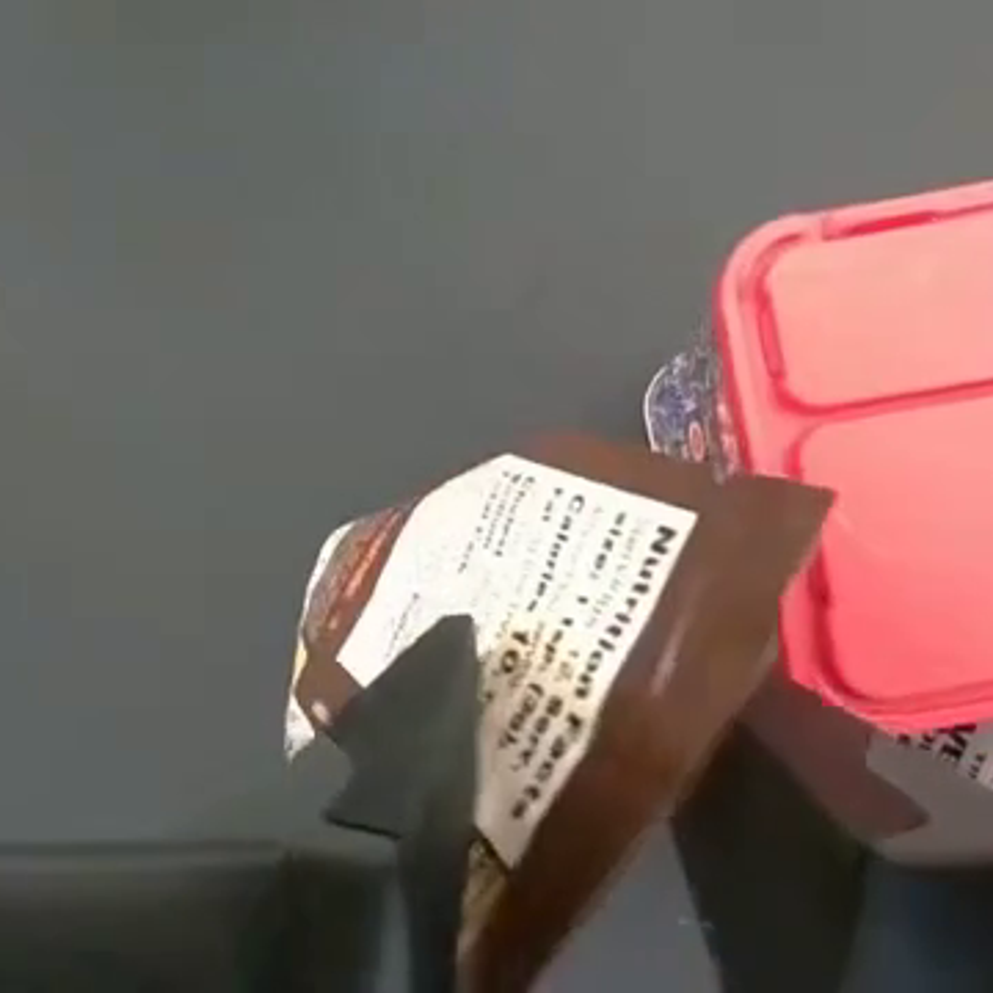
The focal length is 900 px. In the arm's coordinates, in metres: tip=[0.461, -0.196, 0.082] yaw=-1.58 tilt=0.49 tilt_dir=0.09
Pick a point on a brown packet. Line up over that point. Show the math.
Brown packet: at (613, 561)
Spot straight below the gripper: (556, 651)
Error right in the image ≈ 0.005 m
Error up in the image ≈ 0.010 m
Image right, in the arm's axes = (cos(yaw), sin(yaw)) = (cos(-1.58), sin(-1.58)) = (-0.009, -1.000)
Image up, in the arm's axes = (-sin(yaw), cos(yaw)) = (1.000, -0.009)
Move = error right × image right + error up × image up = 0.005 × (-0.009, -1.000) + 0.010 × (1.000, -0.009) = (0.010, -0.005) m
Goal = tip + move = (0.461, -0.196) + (0.010, -0.005) = (0.471, -0.201) m
Length of the move = √(0.010² + (-0.005)²) = 0.011 m
Lined up before moving (within 0.02 m)? 0.011 < 0.02, so yes
